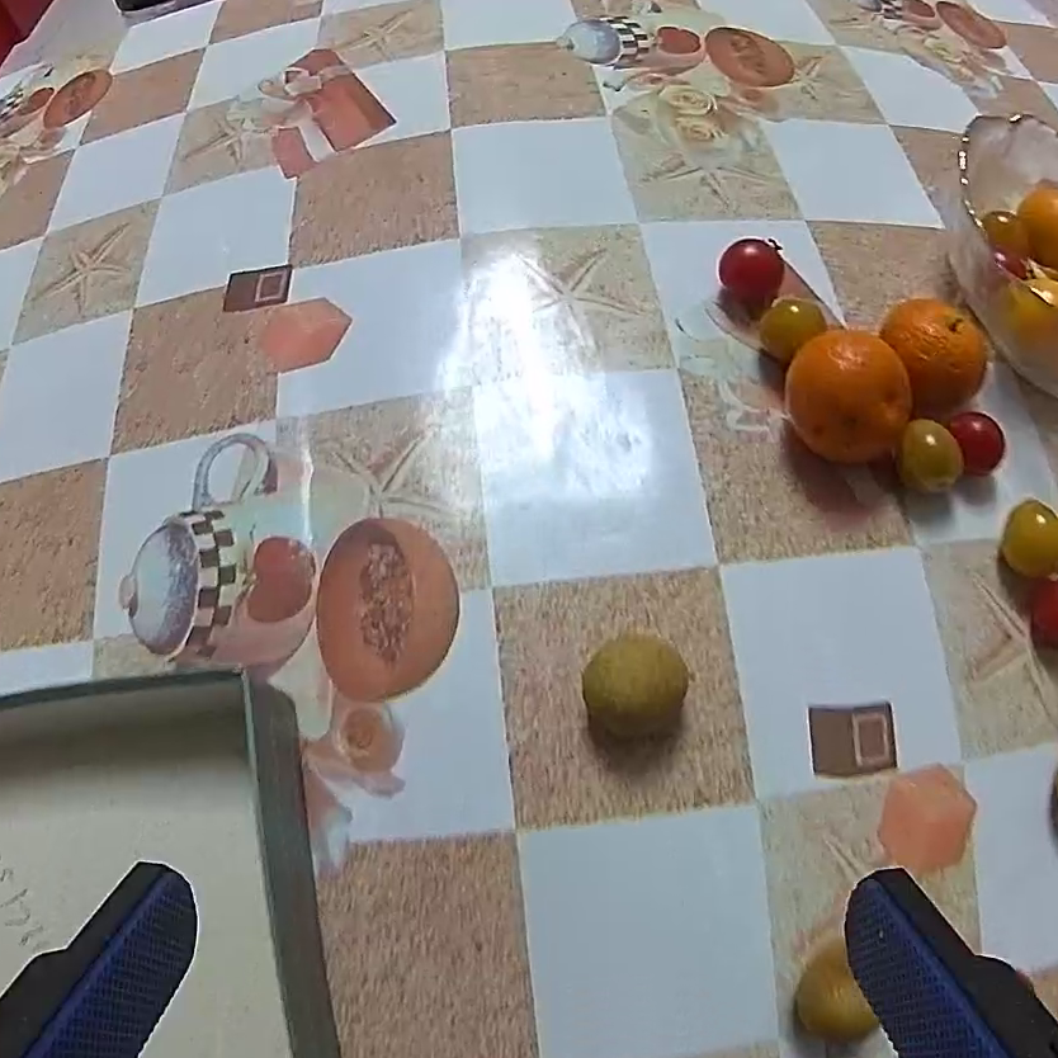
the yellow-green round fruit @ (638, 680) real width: 1.0 in
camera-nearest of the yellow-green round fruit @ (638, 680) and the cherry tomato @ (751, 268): The yellow-green round fruit
